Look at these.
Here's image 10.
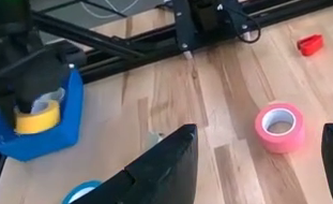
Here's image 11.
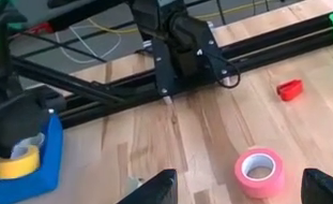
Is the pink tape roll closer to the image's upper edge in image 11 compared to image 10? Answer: No.
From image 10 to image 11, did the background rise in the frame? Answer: No.
